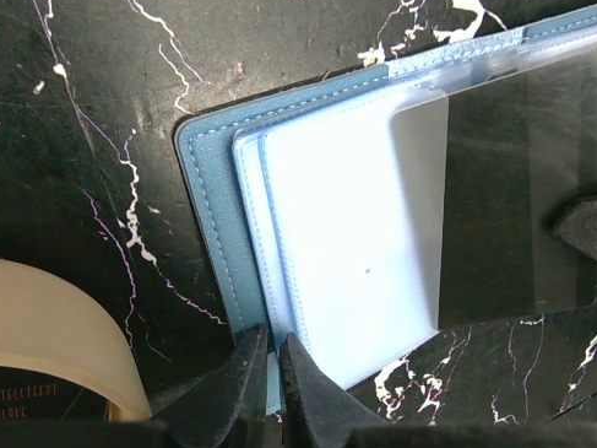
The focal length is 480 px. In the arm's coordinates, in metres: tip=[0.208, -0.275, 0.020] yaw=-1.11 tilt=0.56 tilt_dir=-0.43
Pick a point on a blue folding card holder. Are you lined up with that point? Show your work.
Blue folding card holder: at (285, 167)
Spot straight below the gripper: (265, 333)
Error right in the image ≈ 0.002 m
Error up in the image ≈ 0.056 m
Image right, in the arm's axes = (cos(yaw), sin(yaw)) = (cos(-1.11), sin(-1.11)) = (0.445, -0.896)
Image up, in the arm's axes = (-sin(yaw), cos(yaw)) = (0.896, 0.445)
Move = error right × image right + error up × image up = 0.002 × (0.445, -0.896) + 0.056 × (0.896, 0.445) = (0.051, 0.023) m
New position = tip + move = (0.208, -0.275) + (0.051, 0.023) = (0.259, -0.252) m
Length of the move = √(0.051² + 0.023²) = 0.056 m
Lined up (within 0.02 m)? 0.056 ≥ 0.02, so no
